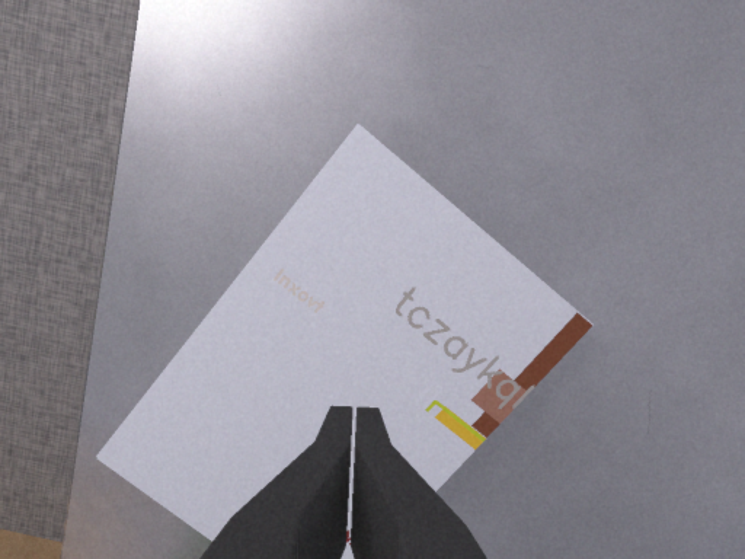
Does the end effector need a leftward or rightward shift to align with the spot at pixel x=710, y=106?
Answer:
right
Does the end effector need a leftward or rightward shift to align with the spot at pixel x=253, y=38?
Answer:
left
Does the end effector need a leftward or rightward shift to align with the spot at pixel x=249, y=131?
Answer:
left
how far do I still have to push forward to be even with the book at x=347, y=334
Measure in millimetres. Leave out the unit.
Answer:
109
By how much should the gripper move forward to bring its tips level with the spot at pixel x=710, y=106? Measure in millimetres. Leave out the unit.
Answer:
117
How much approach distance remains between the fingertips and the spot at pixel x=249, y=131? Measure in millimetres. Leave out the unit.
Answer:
125
